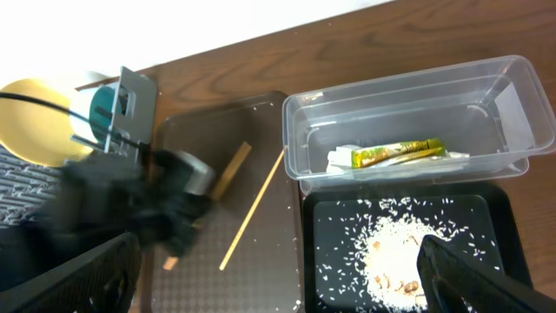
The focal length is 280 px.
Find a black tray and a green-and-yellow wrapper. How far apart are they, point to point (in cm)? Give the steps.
Black tray: pixel (478, 196), depth ~ 39.5 cm
Green-and-yellow wrapper: pixel (371, 156), depth ~ 42.5 cm
Difference in the image plane ~ 15.3 cm
Depth difference = 42.5 - 39.5 = 3.0 cm
Straight-line distance = sqrt(difference in the image plane**2 + depth difference**2) = sqrt(15.3**2 + 3.0**2) = 15.6 cm
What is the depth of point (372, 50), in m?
0.529
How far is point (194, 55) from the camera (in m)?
0.667
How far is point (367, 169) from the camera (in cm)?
38.5
